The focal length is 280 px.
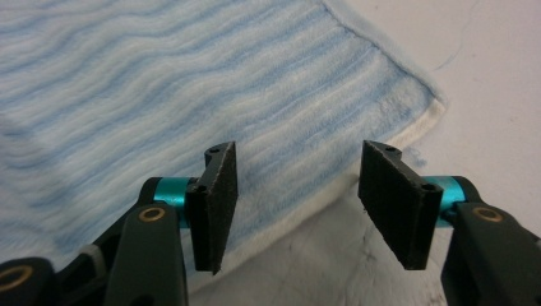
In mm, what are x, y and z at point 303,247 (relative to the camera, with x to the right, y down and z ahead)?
(12, 35, 103)

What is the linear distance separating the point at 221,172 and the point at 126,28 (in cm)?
11.8

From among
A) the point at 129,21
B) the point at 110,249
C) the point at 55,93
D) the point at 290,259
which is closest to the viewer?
the point at 110,249

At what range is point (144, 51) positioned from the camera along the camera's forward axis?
0.460 ft

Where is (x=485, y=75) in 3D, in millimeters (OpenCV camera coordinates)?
(108, -39, 138)

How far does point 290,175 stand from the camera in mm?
114

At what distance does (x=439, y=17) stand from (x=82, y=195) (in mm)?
198

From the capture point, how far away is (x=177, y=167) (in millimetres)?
101

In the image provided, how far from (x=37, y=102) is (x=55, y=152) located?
0.029 metres

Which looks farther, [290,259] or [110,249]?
[290,259]

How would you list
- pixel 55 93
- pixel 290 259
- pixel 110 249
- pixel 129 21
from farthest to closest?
pixel 129 21 > pixel 55 93 > pixel 290 259 > pixel 110 249

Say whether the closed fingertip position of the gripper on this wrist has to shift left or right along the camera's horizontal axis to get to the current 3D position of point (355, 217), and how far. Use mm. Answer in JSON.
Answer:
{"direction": "right", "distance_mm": 24}

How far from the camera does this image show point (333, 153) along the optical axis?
11.0cm

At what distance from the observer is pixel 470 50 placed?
14.5cm

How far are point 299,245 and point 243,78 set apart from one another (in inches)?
3.18

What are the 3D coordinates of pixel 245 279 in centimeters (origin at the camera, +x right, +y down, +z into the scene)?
(-0.9, 4.5, 9.8)

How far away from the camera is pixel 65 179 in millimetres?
112

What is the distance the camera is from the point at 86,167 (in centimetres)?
11.4

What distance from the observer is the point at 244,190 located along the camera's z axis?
0.112 metres

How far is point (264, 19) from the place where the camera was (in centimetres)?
15.1

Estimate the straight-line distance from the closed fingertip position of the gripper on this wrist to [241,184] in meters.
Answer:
0.021

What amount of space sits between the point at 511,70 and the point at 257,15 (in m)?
0.134

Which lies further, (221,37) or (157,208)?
(221,37)

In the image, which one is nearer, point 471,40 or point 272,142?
point 272,142

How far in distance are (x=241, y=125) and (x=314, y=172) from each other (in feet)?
0.116

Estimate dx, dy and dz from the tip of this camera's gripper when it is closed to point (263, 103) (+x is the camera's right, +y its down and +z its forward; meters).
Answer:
(-0.012, -0.029, 0.016)

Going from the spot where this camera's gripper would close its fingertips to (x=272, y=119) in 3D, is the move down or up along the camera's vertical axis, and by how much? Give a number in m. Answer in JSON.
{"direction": "up", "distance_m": 0.020}
